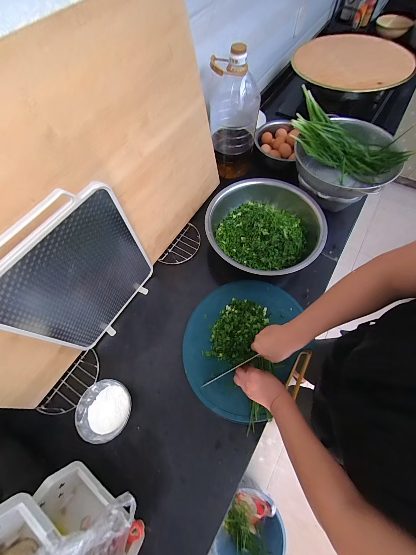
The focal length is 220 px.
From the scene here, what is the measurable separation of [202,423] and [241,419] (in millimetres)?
94

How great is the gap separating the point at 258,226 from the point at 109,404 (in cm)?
59.7

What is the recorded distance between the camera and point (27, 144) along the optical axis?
34.7 cm

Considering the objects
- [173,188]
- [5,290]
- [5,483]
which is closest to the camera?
[5,290]

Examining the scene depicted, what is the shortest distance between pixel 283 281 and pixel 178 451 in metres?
0.518

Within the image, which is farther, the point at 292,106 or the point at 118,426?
the point at 292,106

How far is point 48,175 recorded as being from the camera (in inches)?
14.99

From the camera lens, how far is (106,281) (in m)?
0.529

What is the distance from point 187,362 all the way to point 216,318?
0.139 metres

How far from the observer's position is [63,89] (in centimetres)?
36.6

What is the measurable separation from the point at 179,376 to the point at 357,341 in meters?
0.430

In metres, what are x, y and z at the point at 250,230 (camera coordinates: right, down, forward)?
(0.125, -0.138, 0.660)

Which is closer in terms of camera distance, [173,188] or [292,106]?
[173,188]

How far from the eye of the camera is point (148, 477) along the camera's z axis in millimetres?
501

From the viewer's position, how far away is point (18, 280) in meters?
0.339

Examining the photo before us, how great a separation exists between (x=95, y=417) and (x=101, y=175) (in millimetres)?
545

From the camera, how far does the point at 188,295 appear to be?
2.286ft

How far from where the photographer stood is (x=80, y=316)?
514 mm

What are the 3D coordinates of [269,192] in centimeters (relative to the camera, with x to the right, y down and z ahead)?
(23.9, -32.9, 86.2)

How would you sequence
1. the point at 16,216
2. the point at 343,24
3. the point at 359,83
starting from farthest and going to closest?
the point at 343,24 → the point at 359,83 → the point at 16,216

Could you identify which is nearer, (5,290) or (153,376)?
(5,290)

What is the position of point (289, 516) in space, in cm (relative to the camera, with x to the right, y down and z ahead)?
(35.7, 105.0, 97.9)

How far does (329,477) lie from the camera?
297mm
